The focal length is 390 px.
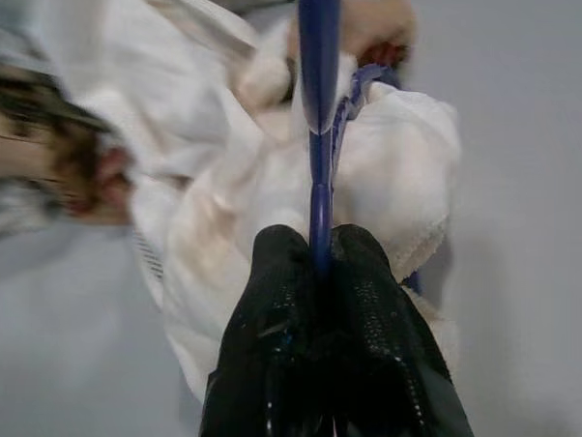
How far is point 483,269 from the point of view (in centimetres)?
16.1

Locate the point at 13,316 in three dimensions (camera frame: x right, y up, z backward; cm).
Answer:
(-13.5, -4.8, -18.9)

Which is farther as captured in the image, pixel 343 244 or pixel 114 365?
pixel 114 365

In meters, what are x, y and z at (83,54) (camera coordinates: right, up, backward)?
(-0.111, 0.088, -0.208)

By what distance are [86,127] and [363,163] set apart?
0.578 feet

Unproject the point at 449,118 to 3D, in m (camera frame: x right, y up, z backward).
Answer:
(0.060, 0.038, -0.150)

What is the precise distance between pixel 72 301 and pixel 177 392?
0.255 ft

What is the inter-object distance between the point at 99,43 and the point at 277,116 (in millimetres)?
113

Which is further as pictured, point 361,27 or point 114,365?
point 361,27

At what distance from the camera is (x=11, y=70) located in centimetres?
21.5

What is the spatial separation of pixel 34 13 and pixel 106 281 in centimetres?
14.1

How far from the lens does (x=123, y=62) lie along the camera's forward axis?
0.21 meters

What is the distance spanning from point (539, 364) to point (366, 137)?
98 millimetres

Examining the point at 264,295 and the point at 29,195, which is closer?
the point at 264,295

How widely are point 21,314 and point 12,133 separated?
93 millimetres

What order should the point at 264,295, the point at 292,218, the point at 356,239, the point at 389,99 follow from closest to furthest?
the point at 264,295, the point at 356,239, the point at 292,218, the point at 389,99

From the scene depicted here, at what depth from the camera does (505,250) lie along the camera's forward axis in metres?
0.17

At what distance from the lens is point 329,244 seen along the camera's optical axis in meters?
0.09

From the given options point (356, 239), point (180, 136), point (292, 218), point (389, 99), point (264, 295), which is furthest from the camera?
point (180, 136)

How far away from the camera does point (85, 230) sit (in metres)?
0.22

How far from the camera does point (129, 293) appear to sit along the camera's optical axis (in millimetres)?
187

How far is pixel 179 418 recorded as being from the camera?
143mm

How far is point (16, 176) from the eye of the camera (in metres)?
0.21
